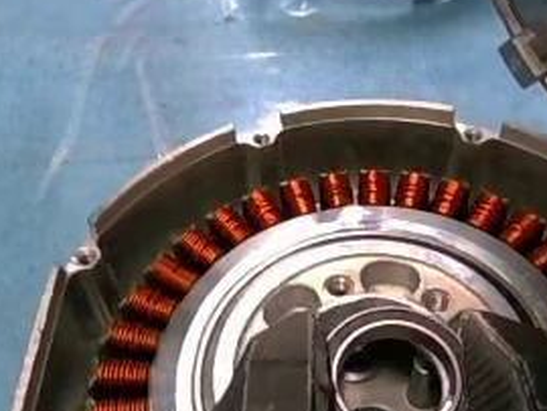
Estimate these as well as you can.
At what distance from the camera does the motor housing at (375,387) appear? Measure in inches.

roughly 4.0 inches

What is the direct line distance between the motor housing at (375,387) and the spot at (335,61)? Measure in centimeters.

roughly 11.2 centimeters

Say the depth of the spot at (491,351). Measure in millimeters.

roughly 83 millimeters

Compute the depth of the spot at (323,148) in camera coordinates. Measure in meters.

roughly 0.131 meters

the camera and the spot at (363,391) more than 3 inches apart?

yes

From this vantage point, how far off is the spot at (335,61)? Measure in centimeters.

roughly 19.7 centimeters

